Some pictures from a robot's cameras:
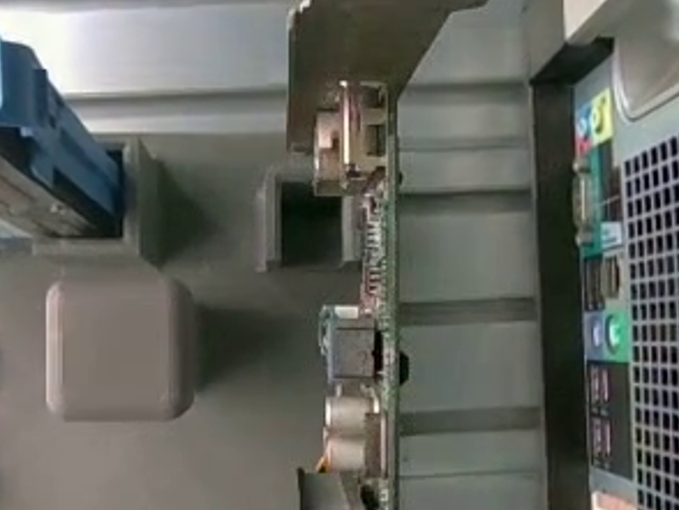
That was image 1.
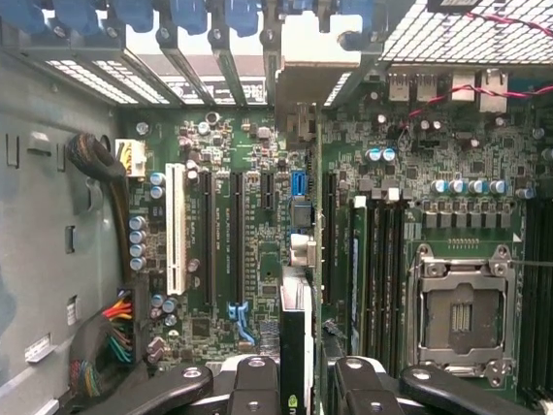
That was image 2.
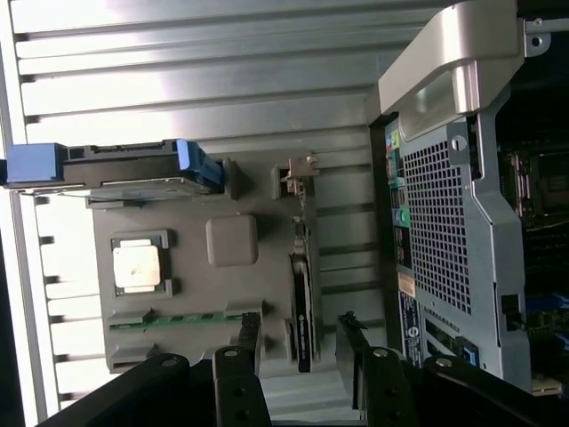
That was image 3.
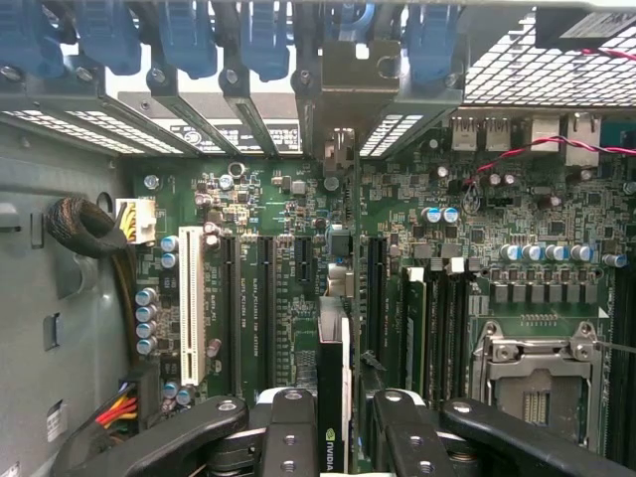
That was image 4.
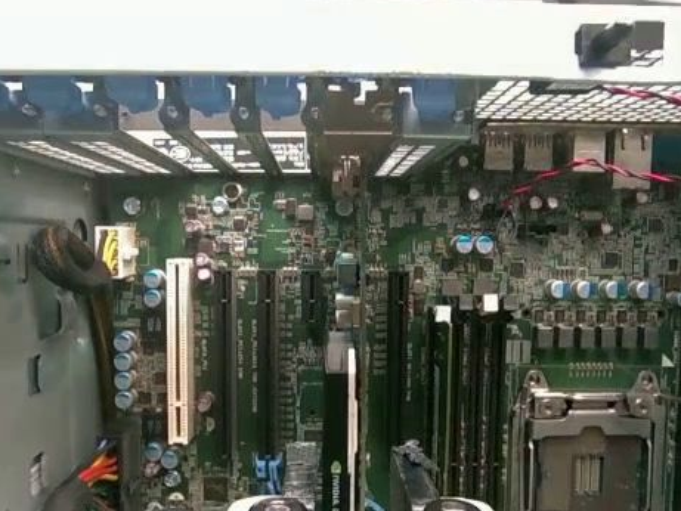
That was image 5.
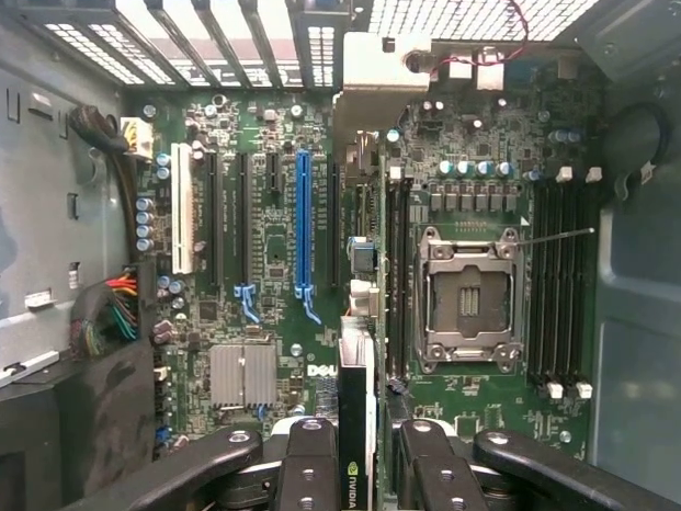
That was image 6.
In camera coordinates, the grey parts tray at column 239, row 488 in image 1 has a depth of 32 cm.
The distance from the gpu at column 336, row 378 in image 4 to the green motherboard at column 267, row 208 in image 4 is 12 cm.
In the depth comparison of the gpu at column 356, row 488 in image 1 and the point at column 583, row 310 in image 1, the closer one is the gpu at column 356, row 488 in image 1.
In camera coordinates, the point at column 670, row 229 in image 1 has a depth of 25 cm.
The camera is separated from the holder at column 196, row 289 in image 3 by 34 cm.
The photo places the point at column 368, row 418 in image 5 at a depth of 28 cm.
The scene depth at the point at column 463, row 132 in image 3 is 20 cm.
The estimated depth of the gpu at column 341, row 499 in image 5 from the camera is 20 cm.
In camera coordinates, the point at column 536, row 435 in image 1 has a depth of 33 cm.
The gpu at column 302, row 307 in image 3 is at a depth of 27 cm.
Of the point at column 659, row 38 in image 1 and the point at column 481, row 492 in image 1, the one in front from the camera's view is the point at column 659, row 38 in image 1.
